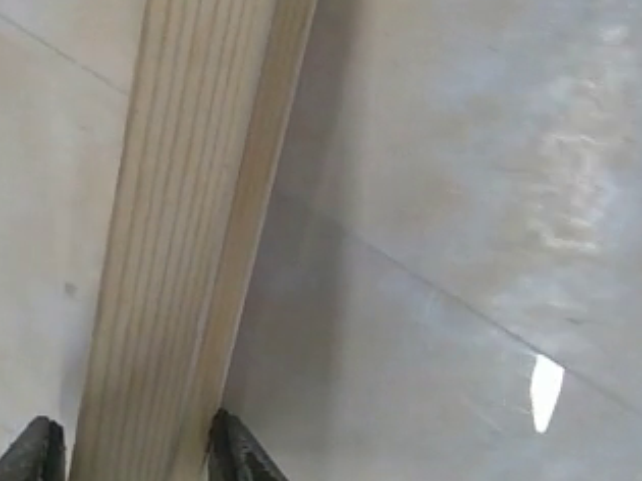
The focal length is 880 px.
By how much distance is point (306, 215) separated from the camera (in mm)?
135

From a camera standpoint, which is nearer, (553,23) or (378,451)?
(553,23)

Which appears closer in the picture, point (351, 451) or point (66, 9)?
point (66, 9)

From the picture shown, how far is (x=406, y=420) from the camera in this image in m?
0.148

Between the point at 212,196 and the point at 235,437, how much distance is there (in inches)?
1.38

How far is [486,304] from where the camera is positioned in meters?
0.140

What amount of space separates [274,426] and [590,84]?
0.071 meters

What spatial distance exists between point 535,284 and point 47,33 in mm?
81

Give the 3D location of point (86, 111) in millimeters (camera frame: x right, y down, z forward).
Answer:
(-35, -19, 130)

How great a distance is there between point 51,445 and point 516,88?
83 millimetres

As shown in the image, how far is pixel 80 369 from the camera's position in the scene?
5.75 inches

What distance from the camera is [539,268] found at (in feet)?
0.451

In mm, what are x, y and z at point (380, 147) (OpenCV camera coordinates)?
(8, -13, 131)

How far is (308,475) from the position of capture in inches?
5.99

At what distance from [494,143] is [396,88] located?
1.6 centimetres

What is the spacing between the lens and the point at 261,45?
11.2cm

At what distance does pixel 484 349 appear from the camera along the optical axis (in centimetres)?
14.3

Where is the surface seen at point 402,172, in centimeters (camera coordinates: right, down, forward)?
(1.1, -1.0, 13.3)

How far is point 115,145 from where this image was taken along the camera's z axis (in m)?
0.132

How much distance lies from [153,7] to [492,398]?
0.080 meters
